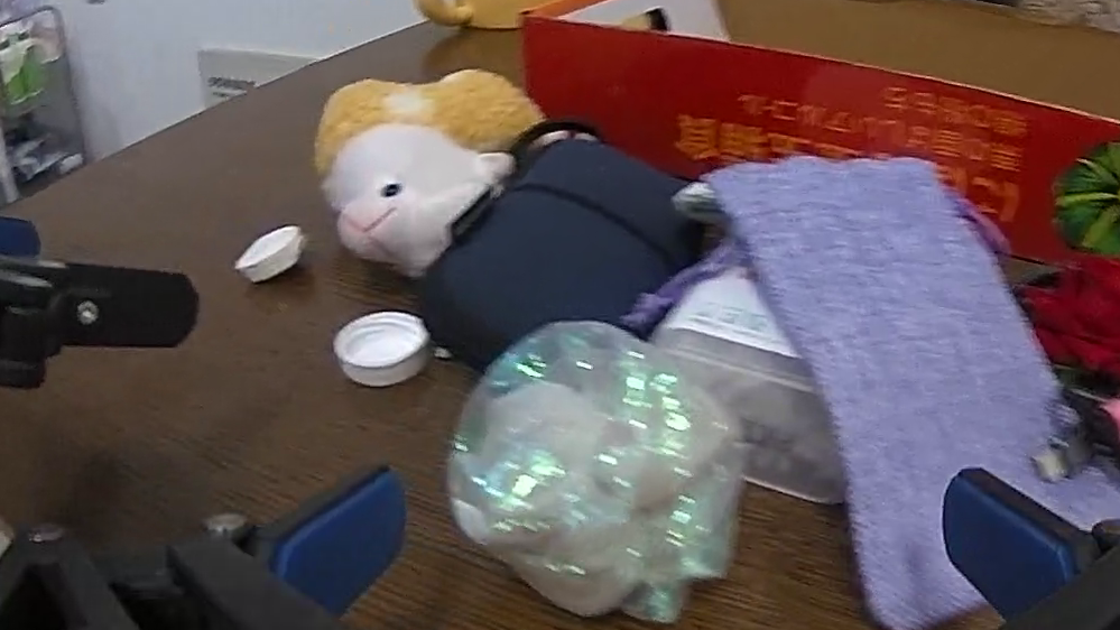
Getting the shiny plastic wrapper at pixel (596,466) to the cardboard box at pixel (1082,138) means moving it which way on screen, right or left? right
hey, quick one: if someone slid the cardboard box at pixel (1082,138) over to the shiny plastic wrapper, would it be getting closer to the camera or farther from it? closer
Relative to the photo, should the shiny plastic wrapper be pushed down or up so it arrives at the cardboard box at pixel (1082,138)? up
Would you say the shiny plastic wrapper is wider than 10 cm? no
